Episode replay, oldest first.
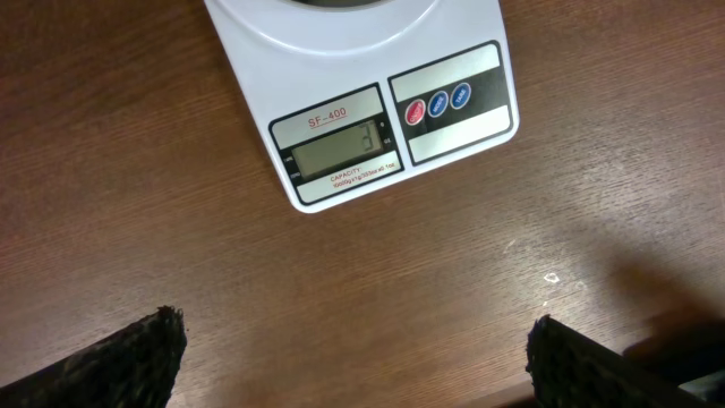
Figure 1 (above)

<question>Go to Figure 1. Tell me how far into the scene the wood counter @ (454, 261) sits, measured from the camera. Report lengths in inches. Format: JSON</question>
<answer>{"result_in": 10.5}</answer>
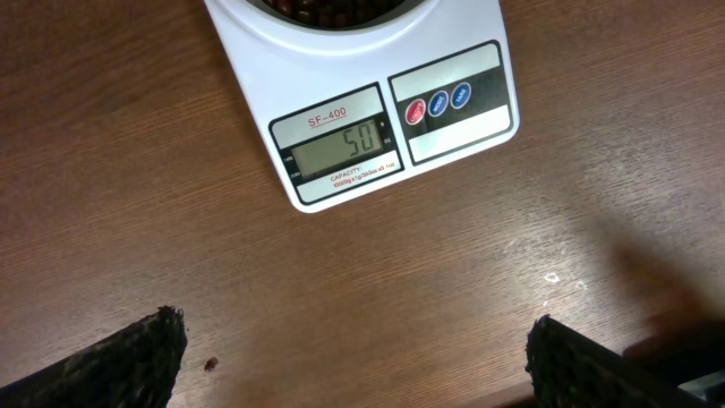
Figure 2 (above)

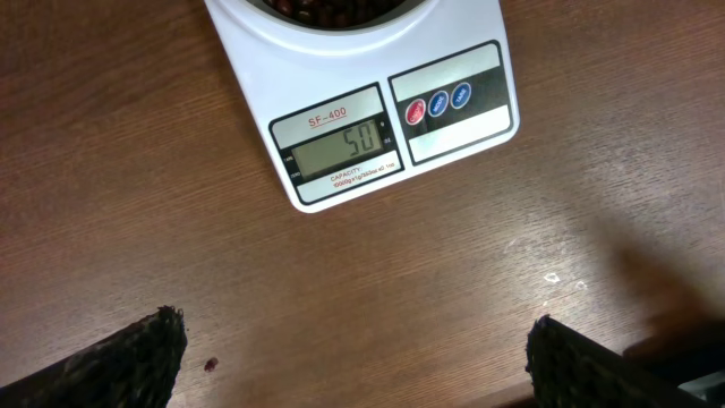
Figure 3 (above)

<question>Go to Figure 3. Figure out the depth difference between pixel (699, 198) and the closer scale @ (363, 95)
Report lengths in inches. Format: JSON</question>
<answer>{"result_in": 2.4}</answer>
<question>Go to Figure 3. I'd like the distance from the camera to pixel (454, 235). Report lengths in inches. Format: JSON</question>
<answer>{"result_in": 10.3}</answer>
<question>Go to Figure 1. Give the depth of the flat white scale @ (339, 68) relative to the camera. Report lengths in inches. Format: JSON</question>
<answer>{"result_in": 8.1}</answer>
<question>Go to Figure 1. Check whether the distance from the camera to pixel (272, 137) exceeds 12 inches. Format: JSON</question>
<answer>{"result": false}</answer>
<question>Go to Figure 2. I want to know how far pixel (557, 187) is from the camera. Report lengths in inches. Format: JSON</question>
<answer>{"result_in": 10.3}</answer>
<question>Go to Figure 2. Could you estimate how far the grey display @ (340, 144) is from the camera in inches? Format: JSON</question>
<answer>{"result_in": 8.7}</answer>
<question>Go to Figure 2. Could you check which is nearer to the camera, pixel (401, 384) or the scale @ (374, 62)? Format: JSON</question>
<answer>{"result": "scale @ (374, 62)"}</answer>
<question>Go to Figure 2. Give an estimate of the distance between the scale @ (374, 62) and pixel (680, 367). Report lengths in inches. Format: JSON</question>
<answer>{"result_in": 13.5}</answer>
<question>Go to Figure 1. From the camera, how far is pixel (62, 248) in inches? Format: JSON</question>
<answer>{"result_in": 9.4}</answer>
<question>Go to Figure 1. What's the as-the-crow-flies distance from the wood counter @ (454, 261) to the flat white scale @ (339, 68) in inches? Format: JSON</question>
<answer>{"result_in": 6.1}</answer>
